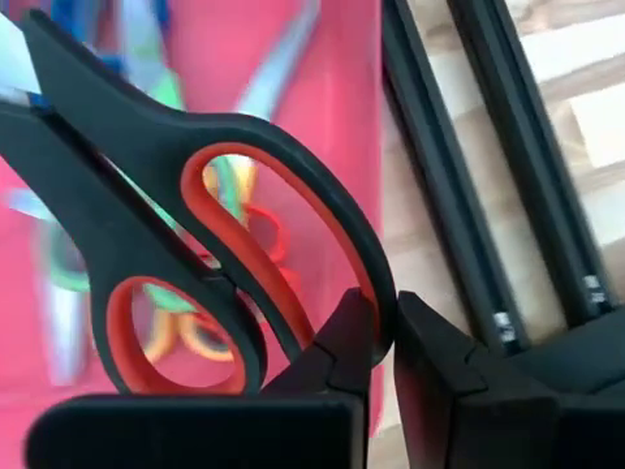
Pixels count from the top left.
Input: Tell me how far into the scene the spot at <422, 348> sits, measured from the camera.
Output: 2.8 inches.
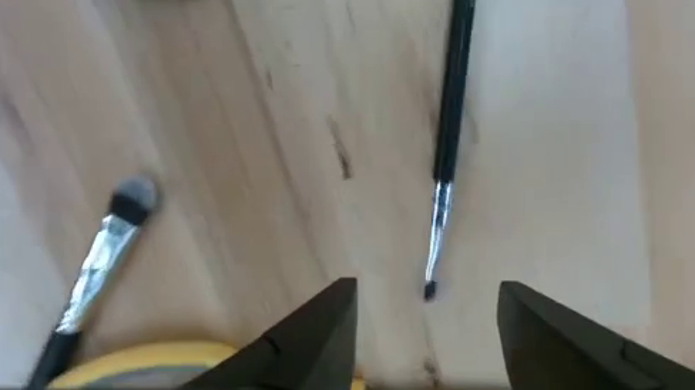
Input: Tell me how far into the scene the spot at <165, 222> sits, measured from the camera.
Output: 5.5 inches.
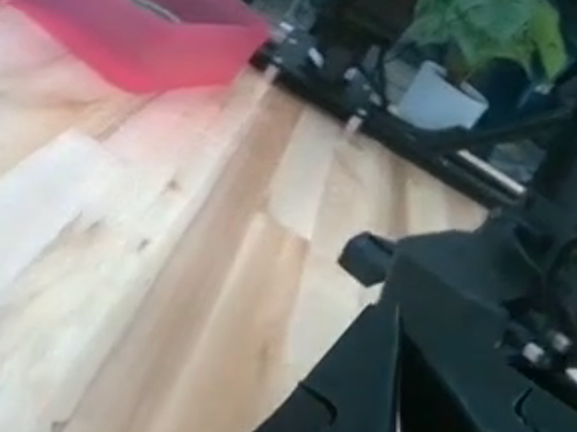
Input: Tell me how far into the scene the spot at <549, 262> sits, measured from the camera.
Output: 9.9 inches.
